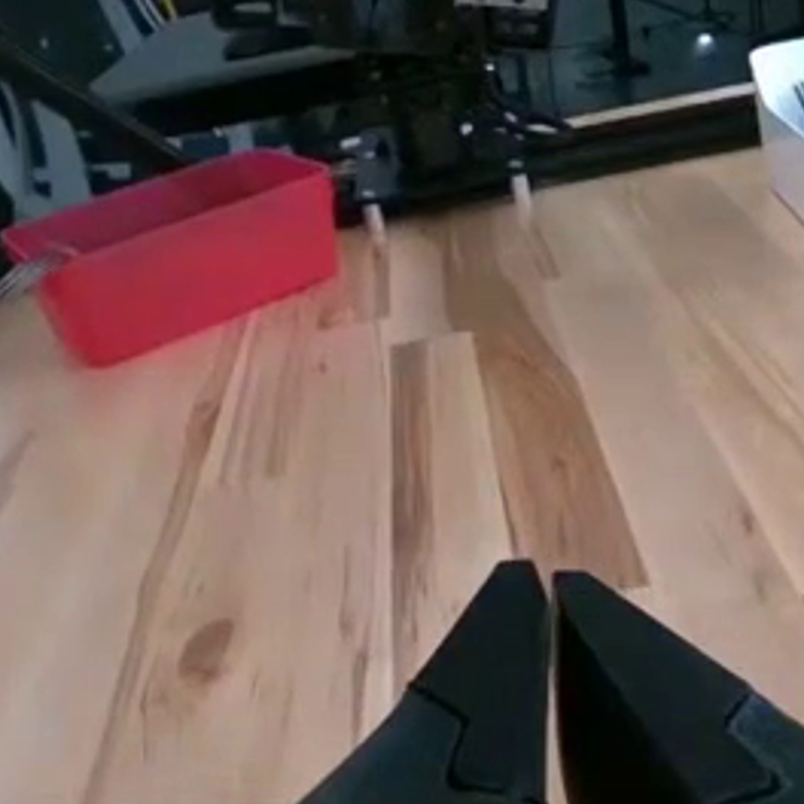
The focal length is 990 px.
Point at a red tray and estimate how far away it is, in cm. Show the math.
Location: (199, 242)
Edge pixels: (45, 301), (330, 203)
Size in pixels = sqrt((330 - 45)^2 + (301 - 203)^2) = 301 px
Real size: about 17.8 cm
Depth = focal length * real size / size in pixels = 990 * 17.8 / 301 = 58.5 cm
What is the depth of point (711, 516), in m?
0.358
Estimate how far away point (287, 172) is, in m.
0.658
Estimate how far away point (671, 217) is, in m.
0.623
